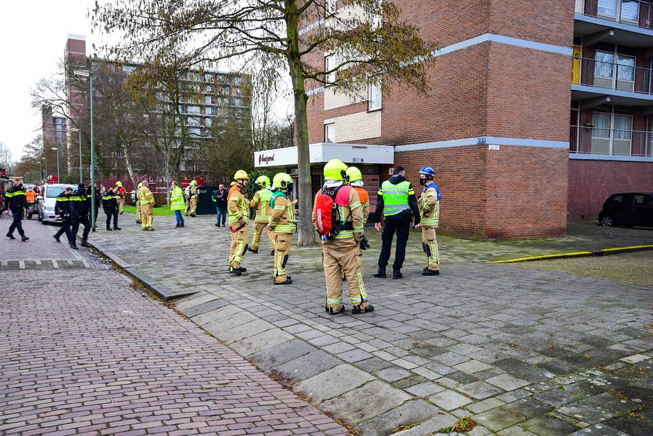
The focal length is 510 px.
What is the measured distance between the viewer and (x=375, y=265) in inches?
415

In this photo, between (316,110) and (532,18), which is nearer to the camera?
(532,18)

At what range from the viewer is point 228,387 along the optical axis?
4559 millimetres

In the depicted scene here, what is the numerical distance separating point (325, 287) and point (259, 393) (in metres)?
3.88

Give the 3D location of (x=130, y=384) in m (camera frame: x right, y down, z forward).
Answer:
(-1.71, 1.45, 4.45)

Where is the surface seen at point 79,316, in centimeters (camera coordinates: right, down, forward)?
(-325, 130, 672)

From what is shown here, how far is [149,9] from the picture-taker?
12617 millimetres

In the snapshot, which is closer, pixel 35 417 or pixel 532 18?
pixel 35 417

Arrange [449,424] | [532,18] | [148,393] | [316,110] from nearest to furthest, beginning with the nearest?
[449,424] < [148,393] < [532,18] < [316,110]

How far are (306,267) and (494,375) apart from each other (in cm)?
627

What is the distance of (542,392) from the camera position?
156 inches

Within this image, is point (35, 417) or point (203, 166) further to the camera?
point (203, 166)

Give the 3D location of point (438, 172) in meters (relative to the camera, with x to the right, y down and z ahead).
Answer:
(3.83, -1.55, 17.48)

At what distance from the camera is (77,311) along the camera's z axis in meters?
7.05

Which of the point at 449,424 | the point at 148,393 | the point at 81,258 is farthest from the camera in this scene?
the point at 81,258

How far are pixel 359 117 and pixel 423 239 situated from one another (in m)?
13.9

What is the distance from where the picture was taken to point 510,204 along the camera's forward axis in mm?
16078

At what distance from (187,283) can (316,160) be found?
10.1 metres

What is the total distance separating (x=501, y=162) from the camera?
15.9 meters

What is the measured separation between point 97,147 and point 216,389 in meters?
41.7

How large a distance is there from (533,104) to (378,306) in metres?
12.4

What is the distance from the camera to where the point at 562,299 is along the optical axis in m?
7.14

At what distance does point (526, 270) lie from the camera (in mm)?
10023
